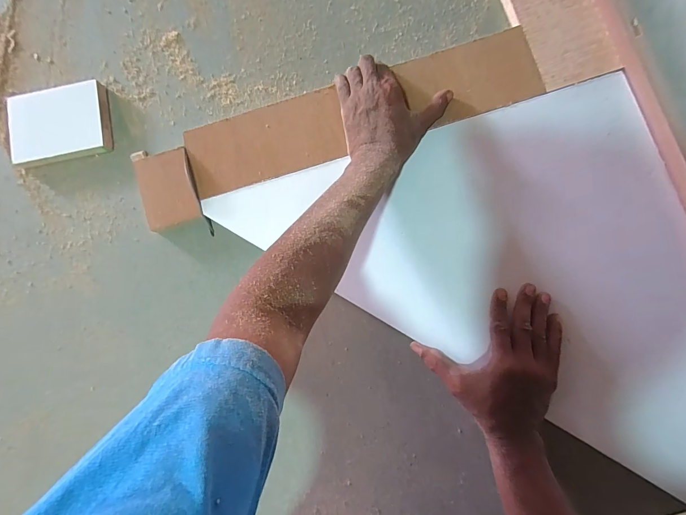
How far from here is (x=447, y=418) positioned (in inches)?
16.56

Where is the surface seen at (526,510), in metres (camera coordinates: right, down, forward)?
(0.181, 0.249, 0.338)

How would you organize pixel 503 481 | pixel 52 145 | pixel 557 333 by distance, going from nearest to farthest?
pixel 503 481, pixel 557 333, pixel 52 145

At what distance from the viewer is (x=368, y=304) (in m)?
0.441

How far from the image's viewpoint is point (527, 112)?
1.473 feet

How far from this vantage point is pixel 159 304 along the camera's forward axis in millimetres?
467

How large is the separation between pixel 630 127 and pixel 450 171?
0.237m

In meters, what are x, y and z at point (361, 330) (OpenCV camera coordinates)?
(0.024, 0.093, 0.442)

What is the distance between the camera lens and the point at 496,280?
1.389ft

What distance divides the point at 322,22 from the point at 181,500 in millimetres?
581

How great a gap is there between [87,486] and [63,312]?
43.5 cm

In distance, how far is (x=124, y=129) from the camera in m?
0.505

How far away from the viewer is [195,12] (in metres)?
0.525

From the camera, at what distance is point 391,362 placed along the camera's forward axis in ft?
1.425

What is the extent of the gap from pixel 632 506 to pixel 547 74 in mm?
536

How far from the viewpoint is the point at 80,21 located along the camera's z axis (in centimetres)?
53.3

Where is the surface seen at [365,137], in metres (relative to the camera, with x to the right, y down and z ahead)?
(0.027, -0.146, 0.420)

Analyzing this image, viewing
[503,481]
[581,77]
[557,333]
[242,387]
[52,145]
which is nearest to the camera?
[242,387]

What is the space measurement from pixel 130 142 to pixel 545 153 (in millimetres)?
567

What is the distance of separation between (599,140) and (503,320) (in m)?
0.263

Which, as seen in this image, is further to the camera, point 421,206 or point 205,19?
point 205,19

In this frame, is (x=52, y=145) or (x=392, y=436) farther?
(x=52, y=145)

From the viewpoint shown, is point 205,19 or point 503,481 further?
point 205,19
